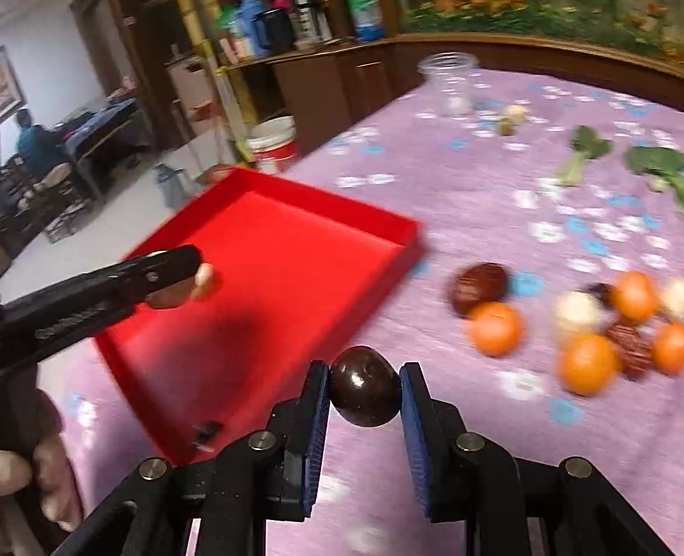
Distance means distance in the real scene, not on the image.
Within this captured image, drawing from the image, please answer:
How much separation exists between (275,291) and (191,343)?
81mm

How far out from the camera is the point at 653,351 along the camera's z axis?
155 millimetres

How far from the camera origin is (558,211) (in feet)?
0.921

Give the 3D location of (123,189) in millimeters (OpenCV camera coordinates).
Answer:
(-2104, -838, 2944)

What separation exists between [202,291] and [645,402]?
339 millimetres

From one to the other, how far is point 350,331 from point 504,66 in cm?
129.0

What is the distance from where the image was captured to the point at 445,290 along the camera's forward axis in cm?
25.4

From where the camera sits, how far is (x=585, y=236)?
25.2 cm

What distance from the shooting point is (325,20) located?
1437 millimetres

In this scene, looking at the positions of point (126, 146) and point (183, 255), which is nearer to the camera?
point (183, 255)

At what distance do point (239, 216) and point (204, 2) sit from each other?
80.46 inches

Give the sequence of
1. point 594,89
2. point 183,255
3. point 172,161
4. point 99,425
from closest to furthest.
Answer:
point 183,255 → point 99,425 → point 594,89 → point 172,161

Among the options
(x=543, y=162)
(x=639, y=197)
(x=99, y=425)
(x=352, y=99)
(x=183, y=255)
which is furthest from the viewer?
(x=352, y=99)

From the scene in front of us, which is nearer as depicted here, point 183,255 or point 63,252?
point 183,255

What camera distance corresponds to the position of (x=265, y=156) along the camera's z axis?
1.908 m

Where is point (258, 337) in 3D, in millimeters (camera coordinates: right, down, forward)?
(-62, 44, 258)

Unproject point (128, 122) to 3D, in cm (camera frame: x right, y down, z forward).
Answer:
(-220.3, -158.1, 298.1)

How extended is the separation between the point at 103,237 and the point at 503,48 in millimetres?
2809

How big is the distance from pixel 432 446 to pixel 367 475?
0.122 m

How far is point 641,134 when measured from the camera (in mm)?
344

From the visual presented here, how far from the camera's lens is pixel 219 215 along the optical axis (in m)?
0.382

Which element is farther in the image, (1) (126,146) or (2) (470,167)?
(1) (126,146)

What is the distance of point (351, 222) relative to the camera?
316mm
